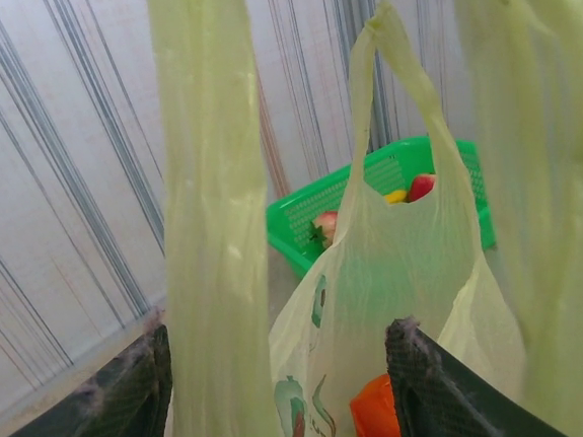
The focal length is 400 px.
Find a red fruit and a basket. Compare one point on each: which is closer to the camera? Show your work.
Red fruit: pixel (323, 226), depth ≈ 61.3 cm
Basket: pixel (393, 165), depth ≈ 71.0 cm
Comparison: 61.3 < 71.0
Closer: red fruit
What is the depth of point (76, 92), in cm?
53.8
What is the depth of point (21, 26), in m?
0.48
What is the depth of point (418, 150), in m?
0.71
